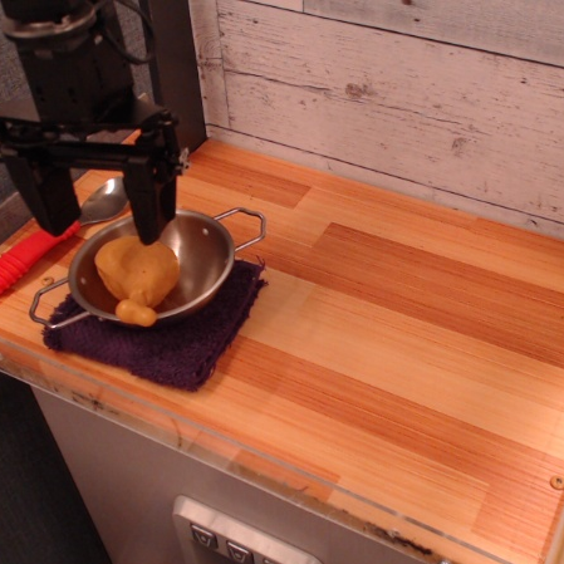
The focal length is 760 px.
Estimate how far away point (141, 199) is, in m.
0.366
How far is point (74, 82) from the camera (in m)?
0.337
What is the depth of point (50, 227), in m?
0.395
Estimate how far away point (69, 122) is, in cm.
35.1
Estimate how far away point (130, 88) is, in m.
0.378
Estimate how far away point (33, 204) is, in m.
0.386
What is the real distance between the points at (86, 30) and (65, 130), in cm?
4.7
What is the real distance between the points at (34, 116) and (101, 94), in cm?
3.6
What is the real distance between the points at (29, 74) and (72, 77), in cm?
2.1
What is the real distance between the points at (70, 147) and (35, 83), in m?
0.039
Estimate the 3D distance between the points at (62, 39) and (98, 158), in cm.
6.3
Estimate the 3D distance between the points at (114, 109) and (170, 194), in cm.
5.0
